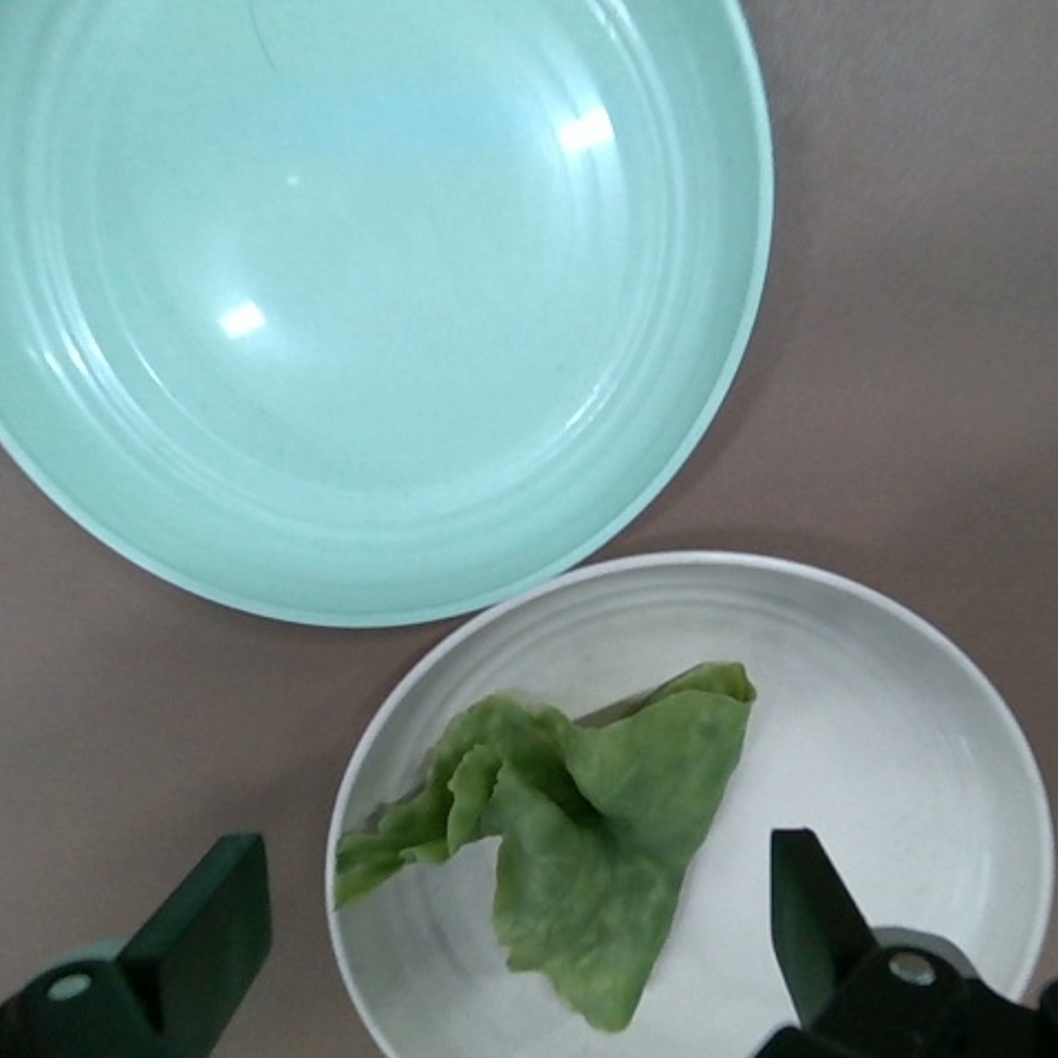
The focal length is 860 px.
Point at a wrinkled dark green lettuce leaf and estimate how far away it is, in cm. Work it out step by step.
Pixel: (574, 849)
Edge pixels: (441, 740), (690, 858)
Size in pixels = √((690 - 441)² + (858 - 740)²) = 276 px
Real size ≈ 7.5 cm
Depth = focal length × real size / size in pixels = 860 × 7.5 / 276 = 23.4 cm
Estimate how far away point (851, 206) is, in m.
0.217
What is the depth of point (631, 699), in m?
0.238
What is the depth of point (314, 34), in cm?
20.4
